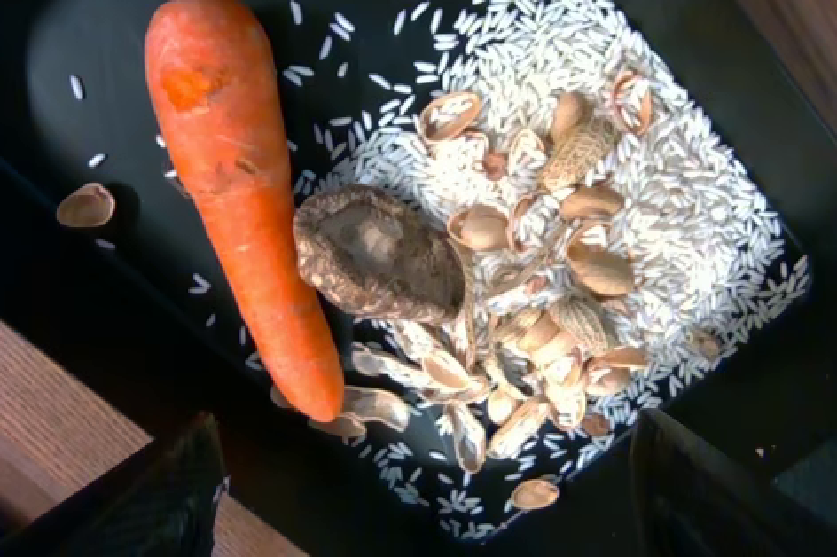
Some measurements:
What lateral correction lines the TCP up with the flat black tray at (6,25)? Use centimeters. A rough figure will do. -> Left 12 cm.
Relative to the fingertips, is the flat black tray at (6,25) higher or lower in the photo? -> Higher.
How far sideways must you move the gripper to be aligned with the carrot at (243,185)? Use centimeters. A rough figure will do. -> Left 5 cm.
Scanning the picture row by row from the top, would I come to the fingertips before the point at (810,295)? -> No.
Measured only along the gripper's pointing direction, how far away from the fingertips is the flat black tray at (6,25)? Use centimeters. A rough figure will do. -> 10 cm.
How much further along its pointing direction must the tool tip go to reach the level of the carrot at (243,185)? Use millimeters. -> 72 mm.
